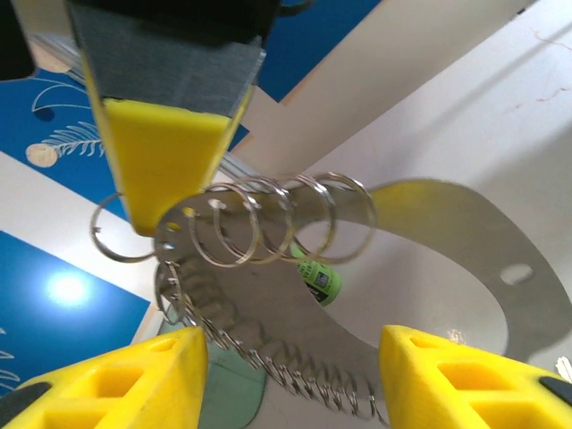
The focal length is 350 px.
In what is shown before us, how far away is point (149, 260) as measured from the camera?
2.339ft

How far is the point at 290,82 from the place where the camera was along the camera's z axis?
2.369 ft

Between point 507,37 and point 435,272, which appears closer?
point 435,272

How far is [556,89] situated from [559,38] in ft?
0.270

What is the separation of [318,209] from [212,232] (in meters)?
0.032

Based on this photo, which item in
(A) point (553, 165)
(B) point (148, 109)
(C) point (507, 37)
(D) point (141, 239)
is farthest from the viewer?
(D) point (141, 239)

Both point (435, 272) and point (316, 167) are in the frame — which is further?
point (316, 167)

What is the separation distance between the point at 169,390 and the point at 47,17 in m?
0.156

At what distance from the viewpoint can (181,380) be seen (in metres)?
0.076

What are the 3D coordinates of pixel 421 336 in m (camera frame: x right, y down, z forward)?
(0.032, 0.029, 0.082)

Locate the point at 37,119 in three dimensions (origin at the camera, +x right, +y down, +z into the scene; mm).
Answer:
(-491, -186, 684)

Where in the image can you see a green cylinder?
(322, 280)

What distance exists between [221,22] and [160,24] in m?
0.023

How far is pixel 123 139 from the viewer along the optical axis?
97mm

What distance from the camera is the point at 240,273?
0.109 m

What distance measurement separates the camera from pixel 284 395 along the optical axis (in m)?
0.424

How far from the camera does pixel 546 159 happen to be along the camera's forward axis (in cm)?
31.8

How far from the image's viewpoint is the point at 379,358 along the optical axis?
93mm
